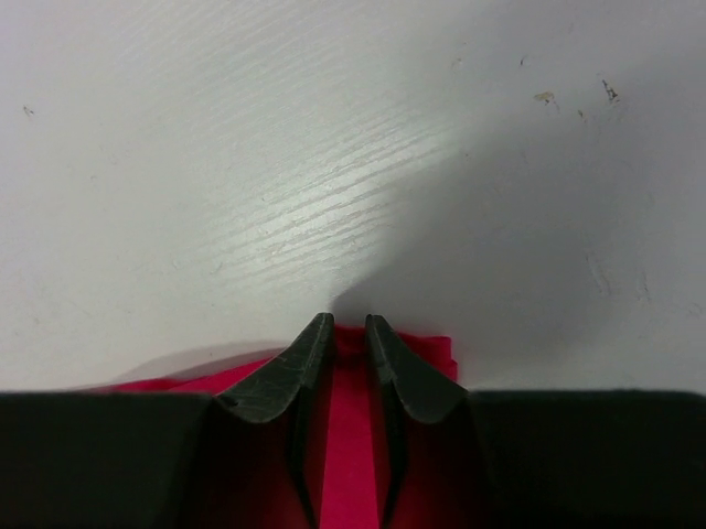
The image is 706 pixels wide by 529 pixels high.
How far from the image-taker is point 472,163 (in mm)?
126

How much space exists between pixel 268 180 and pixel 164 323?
0.07 m

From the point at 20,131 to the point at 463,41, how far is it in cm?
16.0

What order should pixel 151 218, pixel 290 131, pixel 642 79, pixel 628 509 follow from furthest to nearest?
pixel 151 218, pixel 290 131, pixel 642 79, pixel 628 509

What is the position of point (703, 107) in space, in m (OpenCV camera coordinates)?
(0.090, -0.040, 0.110)

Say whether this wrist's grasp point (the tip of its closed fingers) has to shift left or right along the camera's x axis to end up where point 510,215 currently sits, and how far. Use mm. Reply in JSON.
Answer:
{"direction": "right", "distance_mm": 50}

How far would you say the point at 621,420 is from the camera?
3.1 cm

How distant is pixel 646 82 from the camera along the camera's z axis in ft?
0.36

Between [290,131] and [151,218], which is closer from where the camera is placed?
[290,131]

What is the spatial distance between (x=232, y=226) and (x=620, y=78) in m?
0.12

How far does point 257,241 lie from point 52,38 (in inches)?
3.88

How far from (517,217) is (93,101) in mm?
147

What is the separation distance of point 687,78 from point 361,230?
0.10 meters

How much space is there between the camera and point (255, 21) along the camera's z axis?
0.426ft

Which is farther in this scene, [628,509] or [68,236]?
[68,236]

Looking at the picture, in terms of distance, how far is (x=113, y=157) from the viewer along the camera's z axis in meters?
0.15

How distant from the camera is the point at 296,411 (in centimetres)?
7.0

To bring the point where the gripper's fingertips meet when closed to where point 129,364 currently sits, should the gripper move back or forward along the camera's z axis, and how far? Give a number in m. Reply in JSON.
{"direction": "forward", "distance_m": 0.028}

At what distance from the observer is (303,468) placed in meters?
0.07

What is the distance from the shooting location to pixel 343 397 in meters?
0.15

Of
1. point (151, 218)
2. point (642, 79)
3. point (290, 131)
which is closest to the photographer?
point (642, 79)

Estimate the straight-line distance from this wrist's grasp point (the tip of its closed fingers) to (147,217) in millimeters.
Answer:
80

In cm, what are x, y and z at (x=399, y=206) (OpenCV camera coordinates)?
(1.5, -1.7, 13.5)

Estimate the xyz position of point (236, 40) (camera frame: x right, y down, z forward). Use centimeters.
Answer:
(-3.5, -6.9, 13.2)

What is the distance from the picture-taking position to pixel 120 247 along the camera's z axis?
6.43 inches

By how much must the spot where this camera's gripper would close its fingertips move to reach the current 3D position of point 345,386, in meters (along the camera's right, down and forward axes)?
(0.001, 0.024, 0.002)

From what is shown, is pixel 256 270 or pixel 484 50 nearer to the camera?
pixel 484 50
